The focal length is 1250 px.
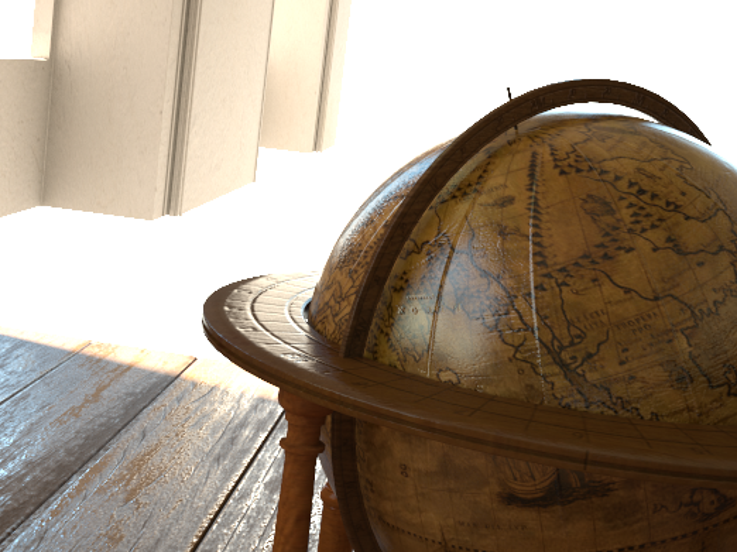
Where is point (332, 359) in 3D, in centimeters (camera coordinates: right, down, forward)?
(-5, 12, 189)

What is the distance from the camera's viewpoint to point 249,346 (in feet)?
6.27

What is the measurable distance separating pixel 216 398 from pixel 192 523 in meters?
1.33

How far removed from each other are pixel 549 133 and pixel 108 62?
307 inches

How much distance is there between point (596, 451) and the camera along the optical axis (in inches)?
63.7

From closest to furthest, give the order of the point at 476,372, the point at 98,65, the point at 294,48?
the point at 476,372, the point at 98,65, the point at 294,48

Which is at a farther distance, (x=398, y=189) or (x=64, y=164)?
(x=64, y=164)

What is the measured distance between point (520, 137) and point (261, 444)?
9.12ft

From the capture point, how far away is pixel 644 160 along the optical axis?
6.42ft

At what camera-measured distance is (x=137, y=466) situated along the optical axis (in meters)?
4.17

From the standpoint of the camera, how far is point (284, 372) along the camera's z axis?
1.80 metres

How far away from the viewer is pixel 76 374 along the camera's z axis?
5133 millimetres

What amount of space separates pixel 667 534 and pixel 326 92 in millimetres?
15945

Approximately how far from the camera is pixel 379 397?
172cm

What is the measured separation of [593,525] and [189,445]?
2.79 metres

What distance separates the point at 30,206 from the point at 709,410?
8175 mm

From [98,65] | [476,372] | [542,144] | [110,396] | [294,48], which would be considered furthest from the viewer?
[294,48]

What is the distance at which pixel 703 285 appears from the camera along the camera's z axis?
1840 mm

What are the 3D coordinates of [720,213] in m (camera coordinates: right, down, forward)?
(0.52, -0.09, 1.92)

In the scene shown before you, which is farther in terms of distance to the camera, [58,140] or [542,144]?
[58,140]

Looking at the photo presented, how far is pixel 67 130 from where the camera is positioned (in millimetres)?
9467

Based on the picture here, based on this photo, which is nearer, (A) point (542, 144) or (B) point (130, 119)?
(A) point (542, 144)

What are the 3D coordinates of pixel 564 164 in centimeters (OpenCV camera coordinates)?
(30, -17, 194)
